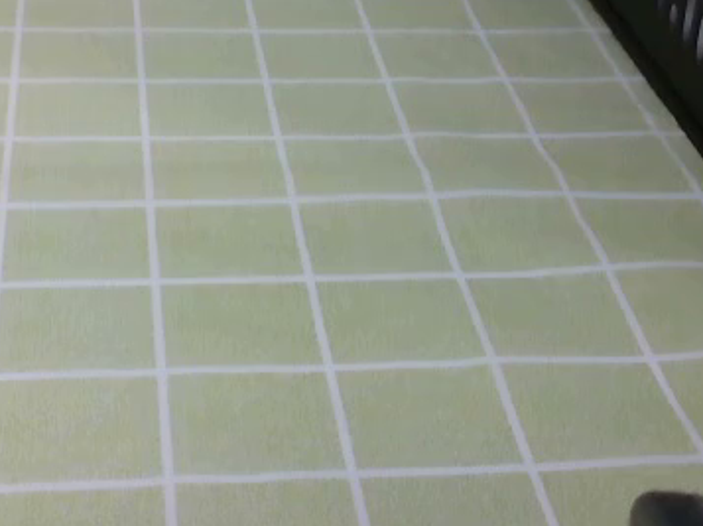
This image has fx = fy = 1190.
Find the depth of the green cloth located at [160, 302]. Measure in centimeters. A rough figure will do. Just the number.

38

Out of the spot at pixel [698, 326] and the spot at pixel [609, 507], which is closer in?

spot at pixel [609, 507]

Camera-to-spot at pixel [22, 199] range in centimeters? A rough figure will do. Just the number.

42

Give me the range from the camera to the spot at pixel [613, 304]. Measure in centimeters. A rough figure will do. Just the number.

40

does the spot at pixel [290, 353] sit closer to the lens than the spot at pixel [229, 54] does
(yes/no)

yes

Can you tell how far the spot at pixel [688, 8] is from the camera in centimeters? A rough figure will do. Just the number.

47

